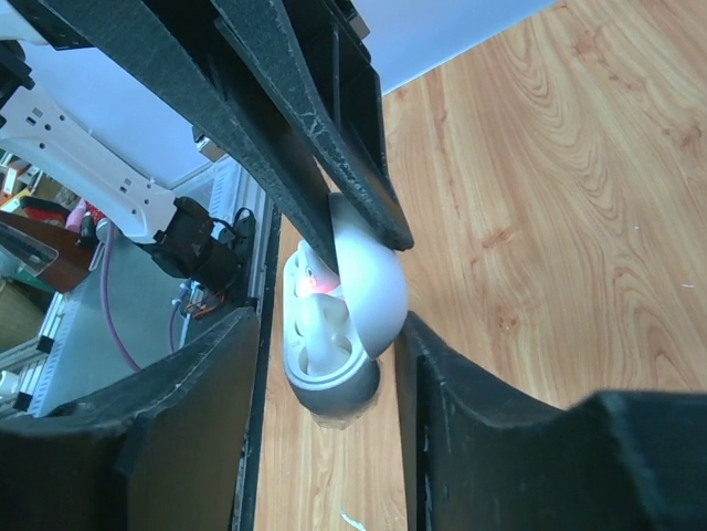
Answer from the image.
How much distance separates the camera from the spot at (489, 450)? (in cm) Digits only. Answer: 4.8
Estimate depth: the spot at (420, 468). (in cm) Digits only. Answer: 9.0
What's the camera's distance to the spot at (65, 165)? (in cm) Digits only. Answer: 45.9
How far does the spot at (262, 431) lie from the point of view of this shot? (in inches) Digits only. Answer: 19.9
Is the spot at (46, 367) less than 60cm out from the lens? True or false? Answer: False.
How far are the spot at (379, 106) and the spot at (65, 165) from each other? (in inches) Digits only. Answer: 16.6
